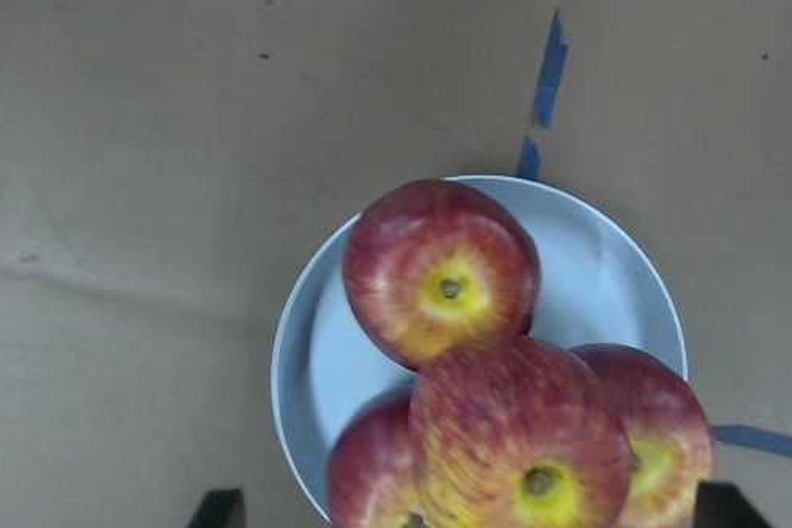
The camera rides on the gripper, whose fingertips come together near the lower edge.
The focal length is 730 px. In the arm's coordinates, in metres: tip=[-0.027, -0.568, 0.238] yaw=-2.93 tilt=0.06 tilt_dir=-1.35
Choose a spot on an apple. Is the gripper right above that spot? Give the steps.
Apple: pixel (527, 452)
Spot straight below the gripper: (450, 410)
Error right in the image ≈ 0.023 m
Error up in the image ≈ -0.011 m
Image right, in the arm's axes = (cos(yaw), sin(yaw)) = (cos(-2.93), sin(-2.93)) = (-0.978, -0.210)
Image up, in the arm's axes = (-sin(yaw), cos(yaw)) = (0.210, -0.978)
Move = error right * image right + error up * image up = 0.023 * (-0.978, -0.210) + (-0.011) * (0.210, -0.978) = (-0.025, 0.006) m
Goal = tip + move = (-0.027, -0.568) + (-0.025, 0.006) = (-0.052, -0.562) m
Length of the move = sqrt((-0.025)^2 + 0.006^2) = 0.026 m
Lined up (within 0.02 m)? 0.026 >= 0.02, so no
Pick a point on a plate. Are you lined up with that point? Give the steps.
Plate: pixel (598, 274)
Spot straight below the gripper: (450, 410)
Error right in the image ≈ 0.074 m
Error up in the image ≈ 0.033 m
Image right, in the arm's axes = (cos(yaw), sin(yaw)) = (cos(-2.93), sin(-2.93)) = (-0.978, -0.210)
Image up, in the arm's axes = (-sin(yaw), cos(yaw)) = (0.210, -0.978)
Move = error right * image right + error up * image up = 0.074 * (-0.978, -0.210) + 0.033 * (0.210, -0.978) = (-0.065, -0.048) m
Goal = tip + move = (-0.027, -0.568) + (-0.065, -0.048) = (-0.092, -0.616) m
Length of the move = sqrt((-0.065)^2 + (-0.048)^2) = 0.081 m
Lined up (within 0.02 m)? 0.081 >= 0.02, so no
